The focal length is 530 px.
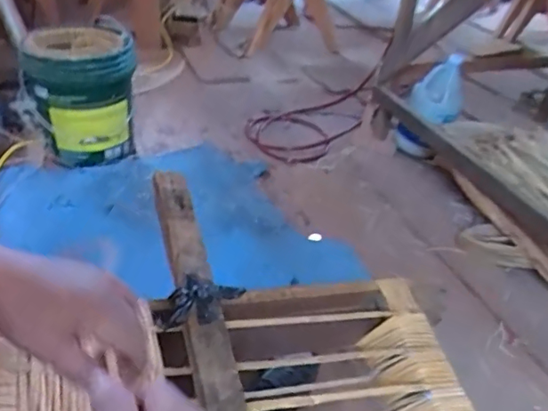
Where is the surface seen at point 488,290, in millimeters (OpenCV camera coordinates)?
(495, 196, 1239)

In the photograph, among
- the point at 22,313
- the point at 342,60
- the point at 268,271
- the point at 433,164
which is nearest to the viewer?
the point at 22,313

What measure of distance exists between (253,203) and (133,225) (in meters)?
0.309

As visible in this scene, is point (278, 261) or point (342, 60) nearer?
point (278, 261)

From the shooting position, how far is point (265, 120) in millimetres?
1884

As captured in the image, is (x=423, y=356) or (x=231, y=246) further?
(x=231, y=246)

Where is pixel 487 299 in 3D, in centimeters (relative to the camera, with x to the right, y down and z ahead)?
(49.0, 21.5, 123.1)

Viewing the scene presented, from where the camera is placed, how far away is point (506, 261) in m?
1.292

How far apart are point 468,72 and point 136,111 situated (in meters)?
1.281

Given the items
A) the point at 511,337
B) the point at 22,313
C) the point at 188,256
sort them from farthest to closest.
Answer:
the point at 511,337 > the point at 188,256 > the point at 22,313

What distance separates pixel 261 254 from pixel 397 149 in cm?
72.0

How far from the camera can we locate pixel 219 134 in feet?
5.839

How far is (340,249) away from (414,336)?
531 millimetres

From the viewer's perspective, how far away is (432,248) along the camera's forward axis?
1.361m

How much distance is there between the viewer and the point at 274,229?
1332 millimetres

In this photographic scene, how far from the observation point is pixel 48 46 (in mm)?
1410

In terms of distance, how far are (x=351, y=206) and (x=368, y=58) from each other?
1.258m

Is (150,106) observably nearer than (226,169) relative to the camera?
No

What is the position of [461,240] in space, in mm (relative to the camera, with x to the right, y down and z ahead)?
(469, 88, 1349)

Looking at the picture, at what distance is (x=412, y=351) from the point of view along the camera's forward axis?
0.736 meters

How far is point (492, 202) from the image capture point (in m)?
1.322

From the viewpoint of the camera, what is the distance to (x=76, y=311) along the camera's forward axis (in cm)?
35.6

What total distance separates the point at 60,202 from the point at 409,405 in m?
1.066
